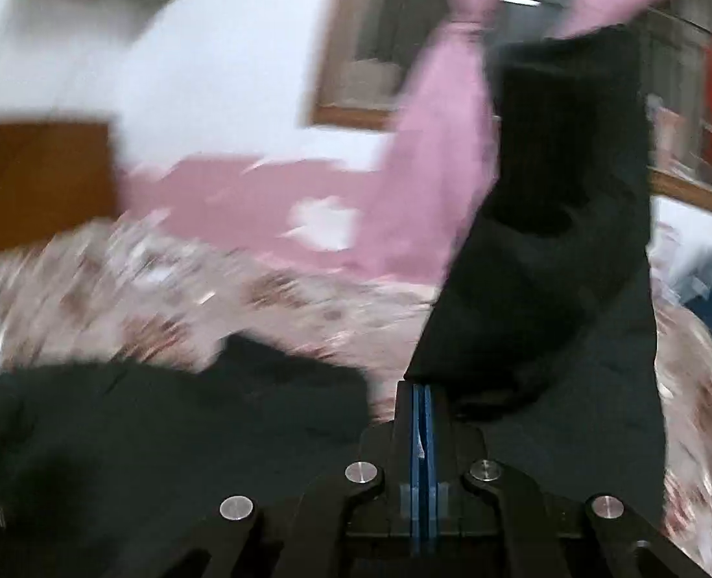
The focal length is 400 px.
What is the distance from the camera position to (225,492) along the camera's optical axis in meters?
0.321

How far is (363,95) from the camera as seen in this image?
1.239m

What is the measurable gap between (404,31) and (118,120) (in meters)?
1.195

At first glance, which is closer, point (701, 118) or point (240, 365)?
point (240, 365)

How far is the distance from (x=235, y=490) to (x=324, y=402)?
0.144 m

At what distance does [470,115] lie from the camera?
3.430ft

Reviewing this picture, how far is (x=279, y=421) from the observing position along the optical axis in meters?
0.425

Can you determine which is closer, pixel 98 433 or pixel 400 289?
pixel 98 433

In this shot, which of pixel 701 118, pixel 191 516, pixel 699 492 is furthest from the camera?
pixel 701 118

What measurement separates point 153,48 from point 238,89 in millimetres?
539

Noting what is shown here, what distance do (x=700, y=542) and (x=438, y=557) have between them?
0.632 meters

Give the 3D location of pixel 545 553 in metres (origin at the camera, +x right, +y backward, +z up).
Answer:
(0.030, -0.050, -0.045)

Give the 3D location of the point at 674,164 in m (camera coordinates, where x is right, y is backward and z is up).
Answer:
(1.034, -0.959, 0.425)

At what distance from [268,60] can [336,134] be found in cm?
39.4

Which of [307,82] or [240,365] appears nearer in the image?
[240,365]

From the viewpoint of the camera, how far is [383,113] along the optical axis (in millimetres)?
1166

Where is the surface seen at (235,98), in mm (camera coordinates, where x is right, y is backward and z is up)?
(-455, -1277, 679)

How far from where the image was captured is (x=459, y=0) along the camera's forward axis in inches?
40.50

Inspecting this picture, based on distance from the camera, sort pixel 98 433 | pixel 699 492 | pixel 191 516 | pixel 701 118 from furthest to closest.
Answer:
pixel 701 118
pixel 699 492
pixel 98 433
pixel 191 516

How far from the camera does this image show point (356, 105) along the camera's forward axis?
1233mm

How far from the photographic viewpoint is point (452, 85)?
41.32 inches

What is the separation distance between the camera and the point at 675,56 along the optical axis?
0.874 m

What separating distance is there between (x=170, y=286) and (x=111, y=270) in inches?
10.78
